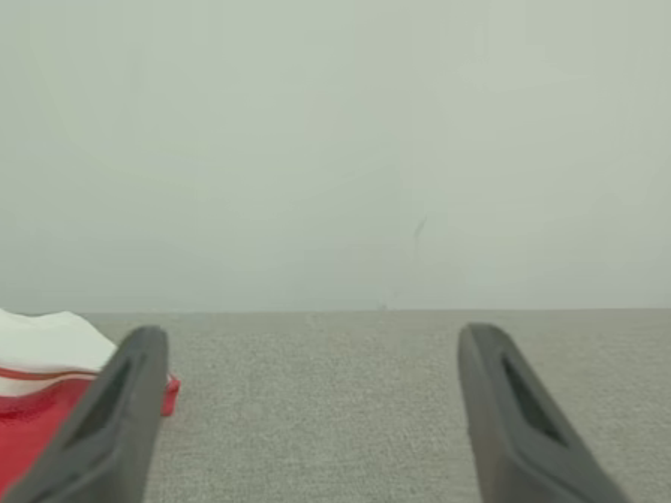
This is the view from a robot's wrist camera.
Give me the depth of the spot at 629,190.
74 cm

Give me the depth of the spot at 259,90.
65 cm

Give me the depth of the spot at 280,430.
34 cm

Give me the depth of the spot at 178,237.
68 cm

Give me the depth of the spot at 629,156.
73 cm

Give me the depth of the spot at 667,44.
70 cm

